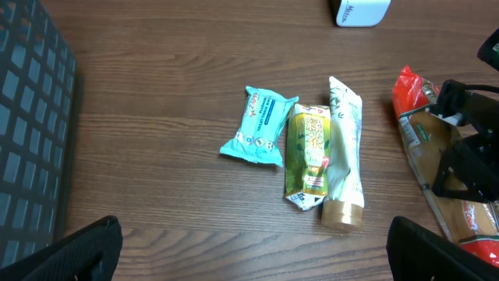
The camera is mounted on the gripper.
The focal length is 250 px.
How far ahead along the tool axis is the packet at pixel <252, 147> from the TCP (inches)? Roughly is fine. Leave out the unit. 9
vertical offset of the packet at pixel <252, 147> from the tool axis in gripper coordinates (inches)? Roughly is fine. 3 down
